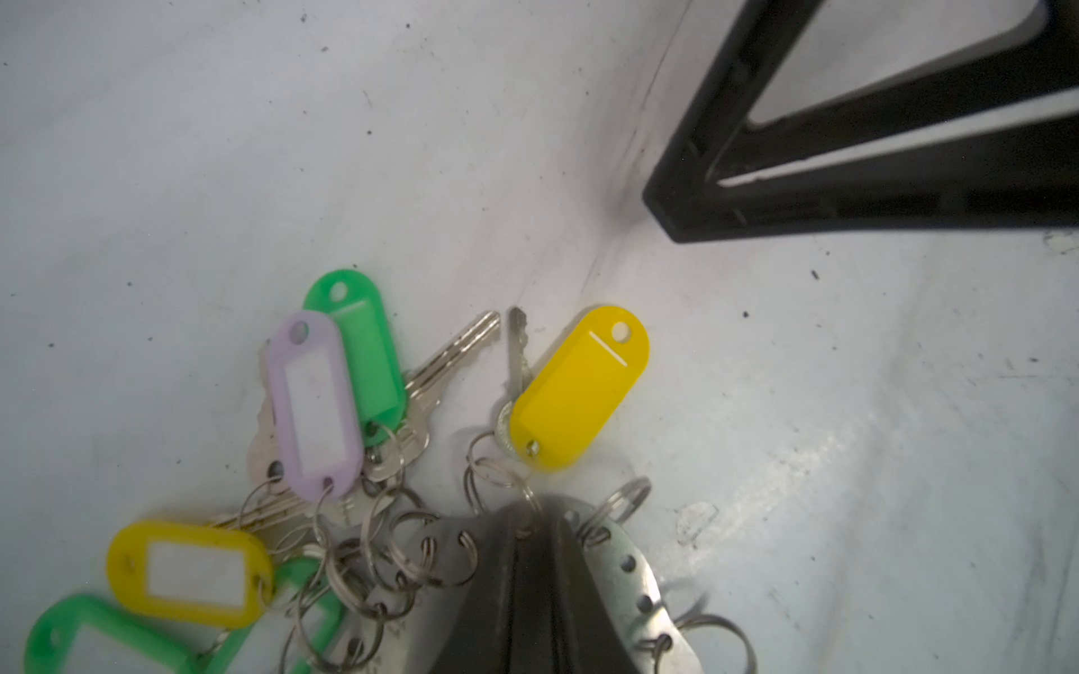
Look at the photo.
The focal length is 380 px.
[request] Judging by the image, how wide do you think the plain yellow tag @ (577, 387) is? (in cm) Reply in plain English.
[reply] The real width of the plain yellow tag @ (577, 387) is roughly 2.2 cm.
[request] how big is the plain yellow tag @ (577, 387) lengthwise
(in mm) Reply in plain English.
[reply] The length of the plain yellow tag @ (577, 387) is about 48 mm.
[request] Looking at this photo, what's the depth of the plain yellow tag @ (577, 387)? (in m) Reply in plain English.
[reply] The plain yellow tag @ (577, 387) lies at roughly 0.105 m from the camera.
